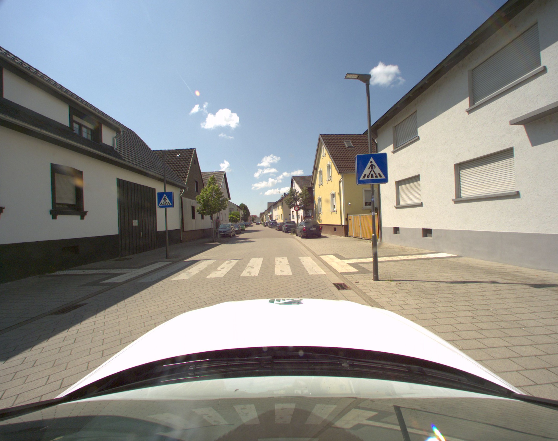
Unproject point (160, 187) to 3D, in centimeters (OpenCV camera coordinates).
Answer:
(-859, -221, 1463)

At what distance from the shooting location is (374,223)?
13.4m

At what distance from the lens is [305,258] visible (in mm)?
8701

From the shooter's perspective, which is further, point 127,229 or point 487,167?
point 127,229

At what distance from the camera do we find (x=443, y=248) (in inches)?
319

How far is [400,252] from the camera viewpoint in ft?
28.2

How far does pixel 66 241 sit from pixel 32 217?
54.3 inches

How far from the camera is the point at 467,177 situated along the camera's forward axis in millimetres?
7224

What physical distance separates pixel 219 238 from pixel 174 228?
5574 mm

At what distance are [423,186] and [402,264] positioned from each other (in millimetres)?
4326

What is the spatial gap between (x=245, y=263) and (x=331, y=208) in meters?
13.4

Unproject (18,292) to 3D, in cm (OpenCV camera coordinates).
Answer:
(-671, 183, 530)

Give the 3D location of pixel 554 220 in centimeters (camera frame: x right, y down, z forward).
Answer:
(649, 2, 499)

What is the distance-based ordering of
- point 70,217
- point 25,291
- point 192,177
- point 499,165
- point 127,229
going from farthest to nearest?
point 192,177
point 127,229
point 70,217
point 499,165
point 25,291

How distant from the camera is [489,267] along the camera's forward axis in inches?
222

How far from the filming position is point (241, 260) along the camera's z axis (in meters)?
8.49

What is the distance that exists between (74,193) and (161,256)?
415 cm

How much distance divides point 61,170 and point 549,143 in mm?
14902

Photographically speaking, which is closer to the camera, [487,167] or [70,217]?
[487,167]

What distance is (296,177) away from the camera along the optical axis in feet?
117

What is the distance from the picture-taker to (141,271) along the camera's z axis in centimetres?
733

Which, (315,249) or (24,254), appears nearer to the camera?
(24,254)

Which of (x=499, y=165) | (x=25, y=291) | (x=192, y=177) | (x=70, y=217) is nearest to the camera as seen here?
(x=25, y=291)
